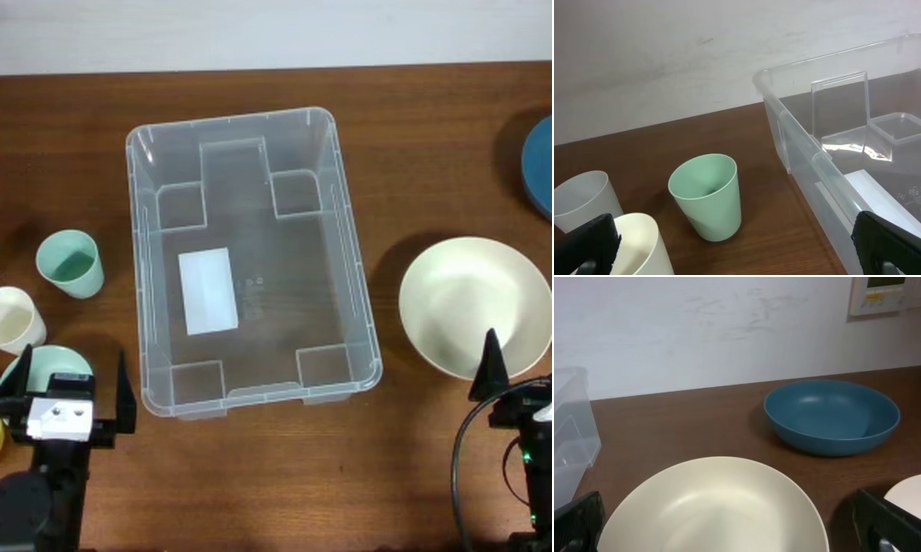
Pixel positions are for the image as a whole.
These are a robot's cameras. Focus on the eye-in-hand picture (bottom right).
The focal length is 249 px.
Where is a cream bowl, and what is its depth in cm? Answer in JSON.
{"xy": [709, 505], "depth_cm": 29.5}
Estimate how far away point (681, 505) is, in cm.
29.1
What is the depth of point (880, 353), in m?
0.618
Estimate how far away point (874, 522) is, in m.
0.082
